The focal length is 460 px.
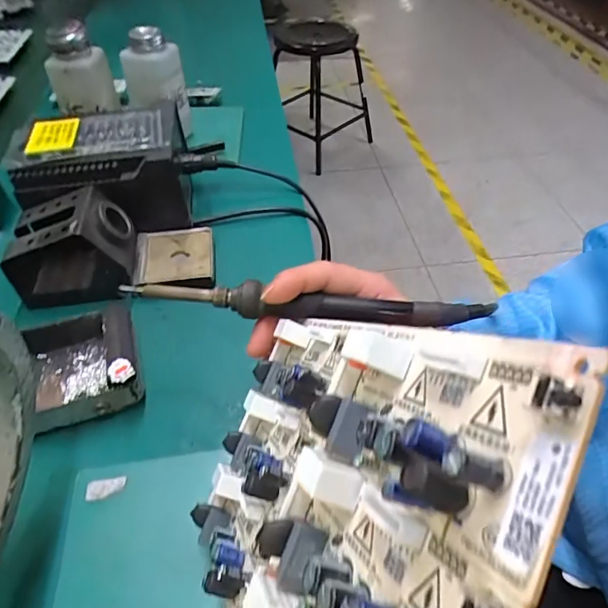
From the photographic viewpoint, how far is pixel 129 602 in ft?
0.80

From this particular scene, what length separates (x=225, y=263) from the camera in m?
0.50

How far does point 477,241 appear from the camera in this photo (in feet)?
5.15

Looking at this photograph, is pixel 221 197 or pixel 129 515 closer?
pixel 129 515

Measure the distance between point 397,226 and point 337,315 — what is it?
1391mm

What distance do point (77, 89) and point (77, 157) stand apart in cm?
15.3

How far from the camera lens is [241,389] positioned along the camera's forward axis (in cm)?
33.3

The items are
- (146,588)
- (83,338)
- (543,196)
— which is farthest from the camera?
(543,196)

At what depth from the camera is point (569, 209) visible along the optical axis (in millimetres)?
1682

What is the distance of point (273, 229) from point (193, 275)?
0.12 m

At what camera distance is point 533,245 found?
5.237 ft

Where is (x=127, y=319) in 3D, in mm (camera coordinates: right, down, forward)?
(-131, 12, 341)

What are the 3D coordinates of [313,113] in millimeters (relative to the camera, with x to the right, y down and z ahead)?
(46, -921, 2206)

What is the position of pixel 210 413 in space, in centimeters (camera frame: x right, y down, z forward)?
(-6.6, 7.8, 32.6)

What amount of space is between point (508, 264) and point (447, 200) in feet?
1.32

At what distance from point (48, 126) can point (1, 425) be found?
0.29 metres

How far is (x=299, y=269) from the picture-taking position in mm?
261

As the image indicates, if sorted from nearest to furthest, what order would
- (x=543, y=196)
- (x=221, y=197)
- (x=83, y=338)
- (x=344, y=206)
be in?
1. (x=83, y=338)
2. (x=221, y=197)
3. (x=344, y=206)
4. (x=543, y=196)

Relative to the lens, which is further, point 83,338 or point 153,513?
point 83,338

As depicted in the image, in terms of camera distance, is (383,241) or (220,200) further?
(383,241)

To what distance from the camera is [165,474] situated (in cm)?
29.5

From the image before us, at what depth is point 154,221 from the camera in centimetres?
43.1

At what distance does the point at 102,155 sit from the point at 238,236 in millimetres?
149
